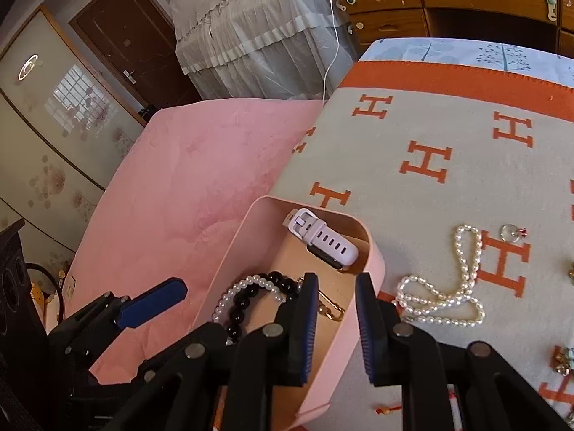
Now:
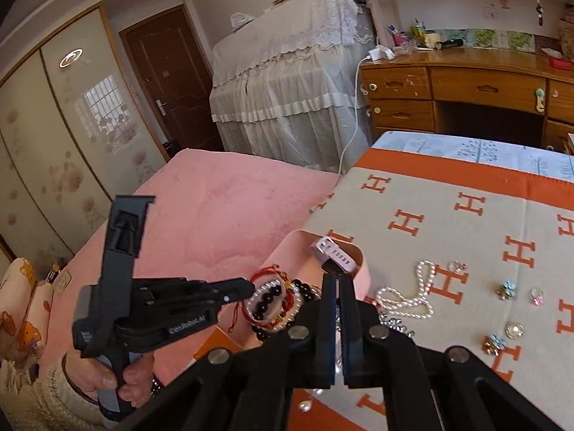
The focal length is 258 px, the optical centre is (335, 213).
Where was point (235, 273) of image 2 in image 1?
[216, 245]
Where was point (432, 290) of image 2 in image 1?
[481, 276]
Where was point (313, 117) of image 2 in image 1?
[288, 45]
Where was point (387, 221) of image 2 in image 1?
[398, 161]
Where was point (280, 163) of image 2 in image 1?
[256, 100]
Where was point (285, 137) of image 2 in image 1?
[261, 71]
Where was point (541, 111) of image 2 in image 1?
[554, 20]
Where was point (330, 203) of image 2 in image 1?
[311, 143]
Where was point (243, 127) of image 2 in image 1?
[216, 72]
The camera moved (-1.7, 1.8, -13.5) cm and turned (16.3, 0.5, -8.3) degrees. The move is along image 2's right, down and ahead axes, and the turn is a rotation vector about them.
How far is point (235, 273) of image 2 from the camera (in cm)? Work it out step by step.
Same point in image 1: (216, 245)
Lens distortion: too large to triangulate
Estimated depth ≈ 59.2 cm
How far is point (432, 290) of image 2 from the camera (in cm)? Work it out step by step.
Same point in image 1: (481, 276)
Lens distortion: too large to triangulate
Estimated depth ≈ 28.5 cm
